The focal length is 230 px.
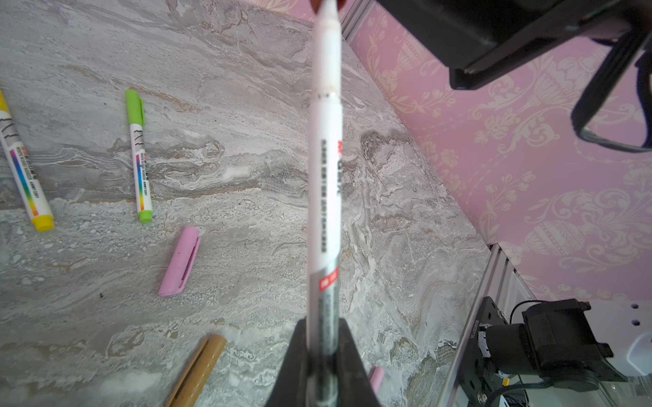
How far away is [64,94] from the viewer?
0.219 m

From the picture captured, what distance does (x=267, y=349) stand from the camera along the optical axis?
0.707 ft

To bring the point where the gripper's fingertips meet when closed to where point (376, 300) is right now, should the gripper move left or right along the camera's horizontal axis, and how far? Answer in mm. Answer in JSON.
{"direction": "right", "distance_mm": 72}

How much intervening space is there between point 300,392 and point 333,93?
8.2 cm

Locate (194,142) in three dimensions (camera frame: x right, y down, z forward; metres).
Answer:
(-0.151, -0.063, 0.269)

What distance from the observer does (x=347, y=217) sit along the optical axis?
35.1cm

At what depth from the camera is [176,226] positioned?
0.723 ft

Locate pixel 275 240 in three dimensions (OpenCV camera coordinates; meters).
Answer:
(-0.057, 0.045, 0.269)

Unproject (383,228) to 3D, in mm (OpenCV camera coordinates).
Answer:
(101, 46, 385)

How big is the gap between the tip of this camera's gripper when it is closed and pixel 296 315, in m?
0.165

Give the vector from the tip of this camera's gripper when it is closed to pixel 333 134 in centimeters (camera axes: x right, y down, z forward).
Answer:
(0.4, -7.1, -1.8)

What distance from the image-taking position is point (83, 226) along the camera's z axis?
184 millimetres

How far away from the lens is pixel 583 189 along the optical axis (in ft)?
1.582

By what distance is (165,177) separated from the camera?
9.25 inches

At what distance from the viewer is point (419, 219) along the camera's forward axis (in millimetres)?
458

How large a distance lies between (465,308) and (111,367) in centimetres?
47.7

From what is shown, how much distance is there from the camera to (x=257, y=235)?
260 mm

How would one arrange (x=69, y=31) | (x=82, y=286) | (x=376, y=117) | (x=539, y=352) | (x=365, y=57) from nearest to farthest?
(x=82, y=286)
(x=69, y=31)
(x=539, y=352)
(x=376, y=117)
(x=365, y=57)

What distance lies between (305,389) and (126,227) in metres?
0.215

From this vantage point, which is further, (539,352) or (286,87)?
(286,87)

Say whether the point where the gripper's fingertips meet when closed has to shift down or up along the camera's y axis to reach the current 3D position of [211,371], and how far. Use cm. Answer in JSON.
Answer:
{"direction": "down", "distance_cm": 8.1}

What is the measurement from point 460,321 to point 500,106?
1.509ft

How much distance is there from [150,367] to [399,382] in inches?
10.15

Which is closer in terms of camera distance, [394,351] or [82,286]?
[82,286]

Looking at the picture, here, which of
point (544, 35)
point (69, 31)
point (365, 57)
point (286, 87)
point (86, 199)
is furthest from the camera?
point (365, 57)

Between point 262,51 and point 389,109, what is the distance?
1.152 ft

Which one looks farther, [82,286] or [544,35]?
[82,286]
